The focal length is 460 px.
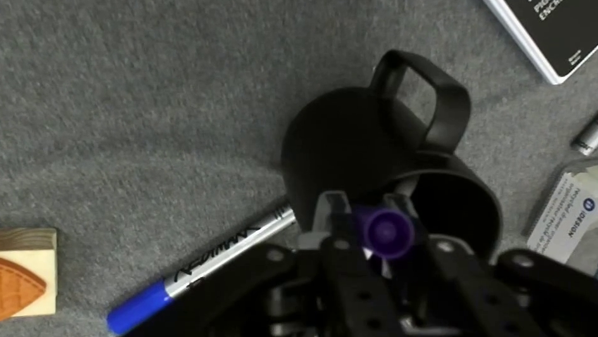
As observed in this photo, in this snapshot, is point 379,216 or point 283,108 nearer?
point 379,216

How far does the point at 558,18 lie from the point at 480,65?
4.7 centimetres

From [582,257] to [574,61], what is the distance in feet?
0.505

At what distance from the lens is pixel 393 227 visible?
0.150m

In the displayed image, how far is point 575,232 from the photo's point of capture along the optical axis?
1.186 ft

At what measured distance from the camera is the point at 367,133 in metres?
0.216

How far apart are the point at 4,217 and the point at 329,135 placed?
0.602ft

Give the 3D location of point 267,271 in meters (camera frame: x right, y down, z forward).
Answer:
(-0.008, 0.025, 0.111)

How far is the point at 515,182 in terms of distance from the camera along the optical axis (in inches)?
14.72

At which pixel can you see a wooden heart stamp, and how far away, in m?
[2, 285], 0.249 m

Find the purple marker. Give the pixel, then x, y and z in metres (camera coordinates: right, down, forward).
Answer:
(389, 232), at (0.029, 0.021, 0.151)

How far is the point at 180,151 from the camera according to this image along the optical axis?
262 millimetres

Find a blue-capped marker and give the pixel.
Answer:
[210, 263]

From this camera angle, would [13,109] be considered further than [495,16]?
No

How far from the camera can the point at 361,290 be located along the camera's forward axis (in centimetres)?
9.9

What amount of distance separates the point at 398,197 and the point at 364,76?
0.125 m

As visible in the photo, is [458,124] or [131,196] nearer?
[458,124]

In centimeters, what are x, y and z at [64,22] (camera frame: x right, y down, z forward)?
(-10.5, -6.6, 20.7)

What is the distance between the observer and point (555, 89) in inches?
12.97

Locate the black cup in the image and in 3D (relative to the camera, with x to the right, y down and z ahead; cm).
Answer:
(346, 137), at (2.2, -1.5, 22.1)

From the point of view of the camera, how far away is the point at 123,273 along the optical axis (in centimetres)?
30.0
